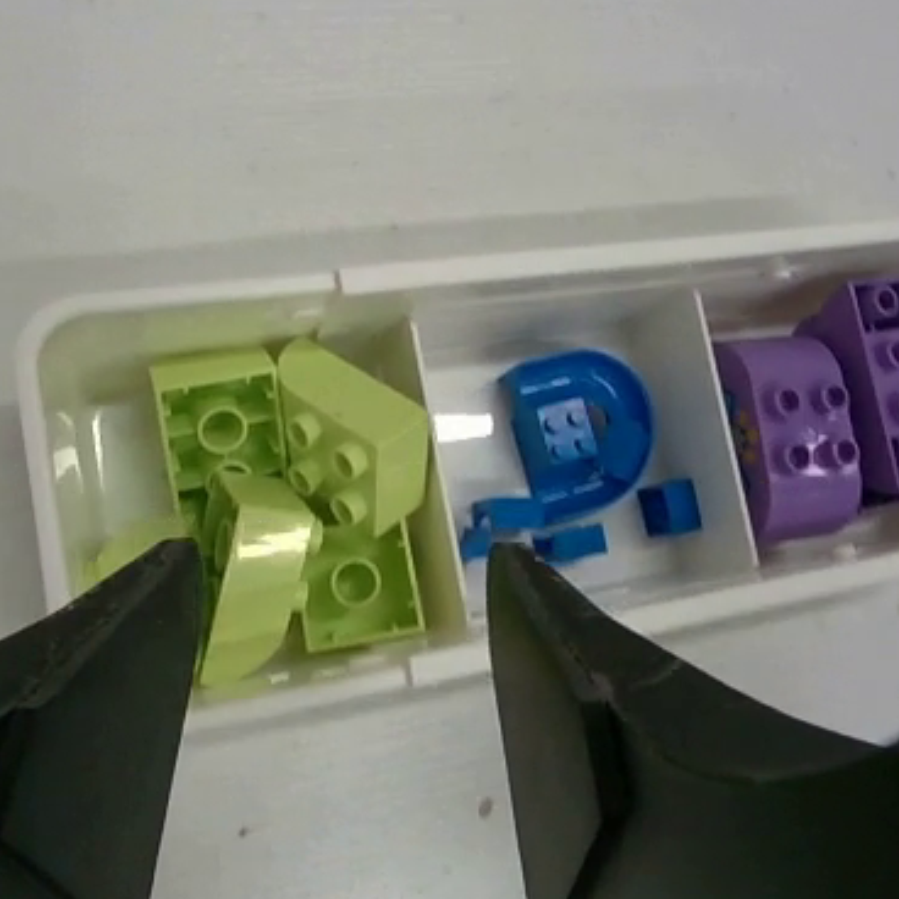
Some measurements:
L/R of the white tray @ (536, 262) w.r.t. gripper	Right
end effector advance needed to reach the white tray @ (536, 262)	10.8 centimetres
